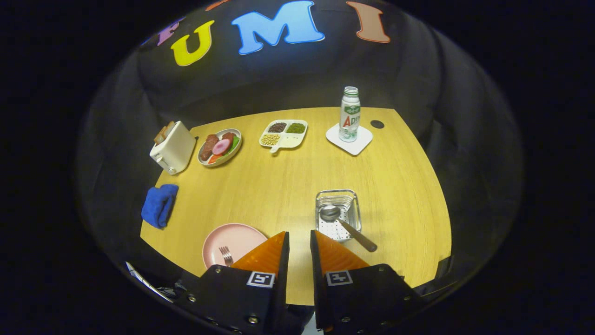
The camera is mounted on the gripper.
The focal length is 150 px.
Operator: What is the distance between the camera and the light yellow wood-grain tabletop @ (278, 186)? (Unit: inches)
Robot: 16.4 in.
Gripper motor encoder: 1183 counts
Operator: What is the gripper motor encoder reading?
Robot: 1183 counts
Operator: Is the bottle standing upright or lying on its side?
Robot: The bottle is standing upright.
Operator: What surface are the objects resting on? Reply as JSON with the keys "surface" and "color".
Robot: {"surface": "wooden tabletop", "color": "light yellow"}
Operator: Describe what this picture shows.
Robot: A robot gripper is held over a table set with a pink plate, a toaster, a blue cloth, a bottle, dishes of food and a clear container with a utensil in it, with big colorful letters on the dark backdrop behind.
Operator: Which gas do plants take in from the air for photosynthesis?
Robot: Carbon dioxide
